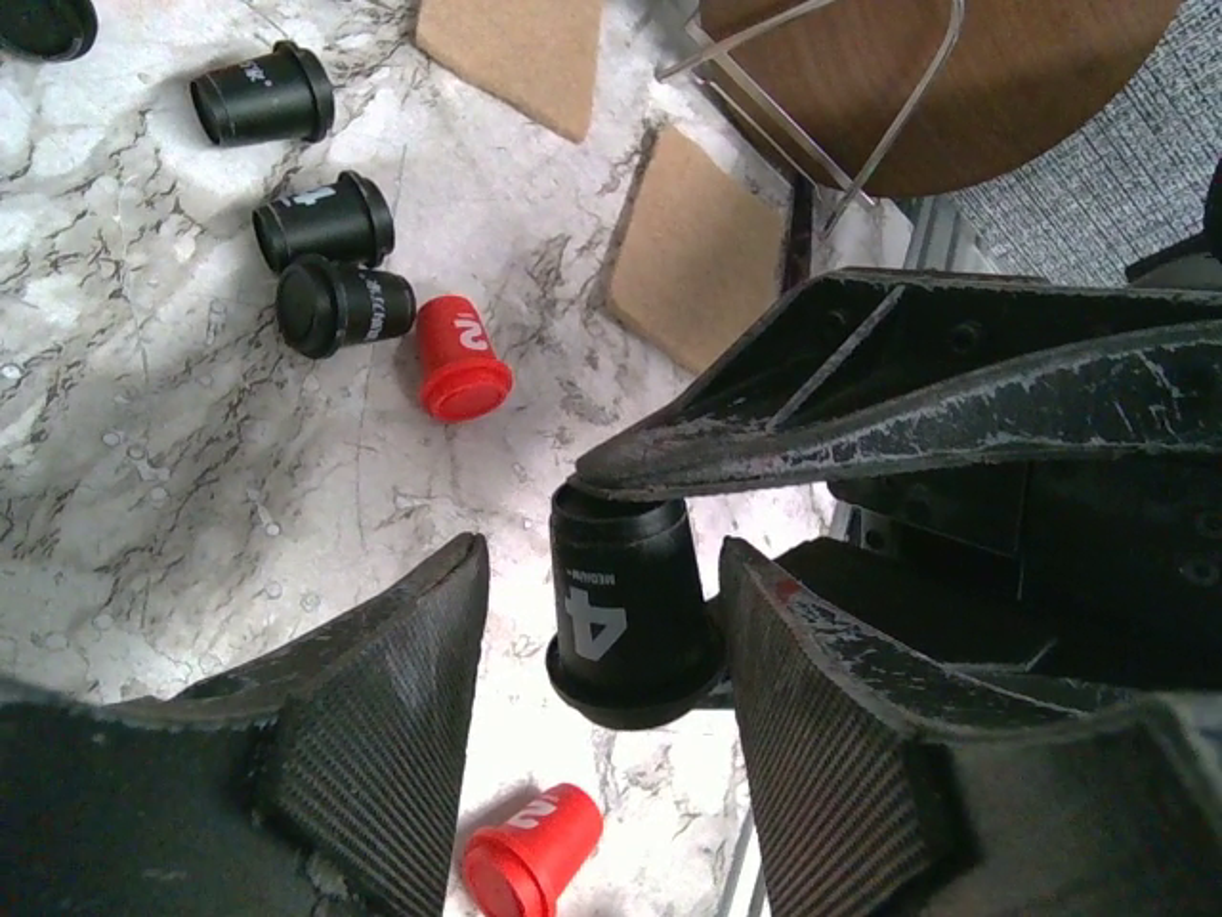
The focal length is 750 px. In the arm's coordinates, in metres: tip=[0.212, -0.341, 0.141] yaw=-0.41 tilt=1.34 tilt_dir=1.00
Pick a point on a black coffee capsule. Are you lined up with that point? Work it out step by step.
Black coffee capsule: at (333, 306)
Spot straight below the gripper: (579, 551)
Error right in the image ≈ -0.035 m
Error up in the image ≈ 0.107 m
Image right, in the arm's axes = (cos(yaw), sin(yaw)) = (cos(-0.41), sin(-0.41)) = (0.917, -0.399)
Image up, in the arm's axes = (-sin(yaw), cos(yaw)) = (0.399, 0.917)
Move = error right × image right + error up × image up = -0.035 × (0.917, -0.399) + 0.107 × (0.399, 0.917) = (0.011, 0.112) m
Target = tip + move = (0.212, -0.341) + (0.011, 0.112) = (0.223, -0.229) m
Length of the move = √(0.011² + 0.112²) = 0.113 m
Lined up (within 0.02 m)? 0.113 ≥ 0.02, so no
